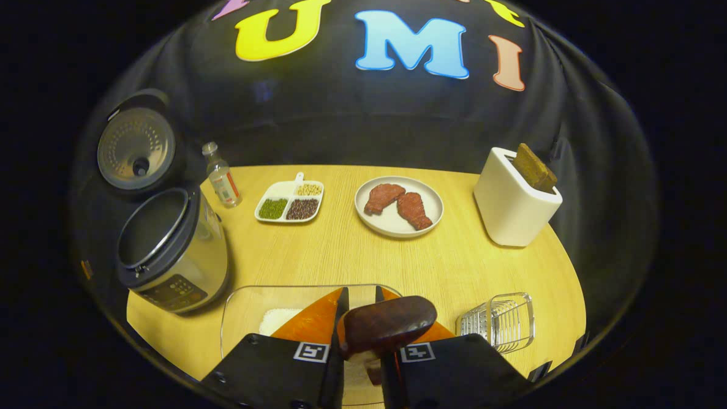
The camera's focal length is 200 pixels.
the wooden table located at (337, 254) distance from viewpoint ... 14.0 in
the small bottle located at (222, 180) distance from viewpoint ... 15.1 in
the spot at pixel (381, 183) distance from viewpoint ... 20.3 in
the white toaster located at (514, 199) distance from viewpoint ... 11.7 in
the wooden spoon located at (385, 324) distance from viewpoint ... 2.5 in
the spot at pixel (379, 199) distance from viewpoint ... 18.2 in
